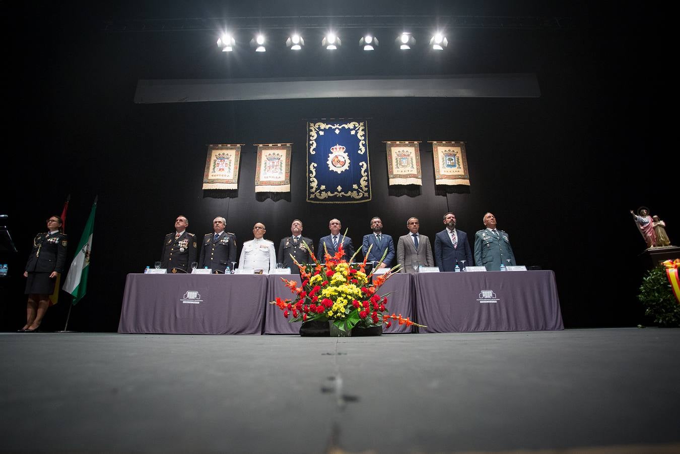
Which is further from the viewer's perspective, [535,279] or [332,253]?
[332,253]

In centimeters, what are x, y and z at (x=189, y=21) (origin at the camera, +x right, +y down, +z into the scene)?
(-213, -291, 474)

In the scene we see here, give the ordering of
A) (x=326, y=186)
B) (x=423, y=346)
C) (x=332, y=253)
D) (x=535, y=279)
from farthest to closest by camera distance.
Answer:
(x=326, y=186)
(x=332, y=253)
(x=535, y=279)
(x=423, y=346)

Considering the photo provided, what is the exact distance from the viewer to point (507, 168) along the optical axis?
528 cm

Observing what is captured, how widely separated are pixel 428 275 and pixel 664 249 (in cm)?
308

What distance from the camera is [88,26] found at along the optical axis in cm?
476

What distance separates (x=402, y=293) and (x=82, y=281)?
4071 mm

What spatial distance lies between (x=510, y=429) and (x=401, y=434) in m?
0.11

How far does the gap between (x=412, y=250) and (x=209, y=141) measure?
3696mm

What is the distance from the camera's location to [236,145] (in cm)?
536

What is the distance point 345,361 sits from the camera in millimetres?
789

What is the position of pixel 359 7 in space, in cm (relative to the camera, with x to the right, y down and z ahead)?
(27, -301, 458)

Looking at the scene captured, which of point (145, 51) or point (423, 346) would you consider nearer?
point (423, 346)

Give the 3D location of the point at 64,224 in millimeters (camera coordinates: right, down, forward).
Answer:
(-3983, -33, 4828)

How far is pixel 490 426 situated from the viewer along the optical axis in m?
0.34

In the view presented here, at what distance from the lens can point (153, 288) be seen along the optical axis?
3244 mm

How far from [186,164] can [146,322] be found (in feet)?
9.51

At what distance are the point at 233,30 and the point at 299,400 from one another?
18.0ft

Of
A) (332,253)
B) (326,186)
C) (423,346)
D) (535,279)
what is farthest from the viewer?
(326,186)

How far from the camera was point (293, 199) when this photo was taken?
520cm

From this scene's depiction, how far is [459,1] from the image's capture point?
4.48m

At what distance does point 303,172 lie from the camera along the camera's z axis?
209 inches

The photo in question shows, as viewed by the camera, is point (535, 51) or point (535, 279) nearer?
point (535, 279)
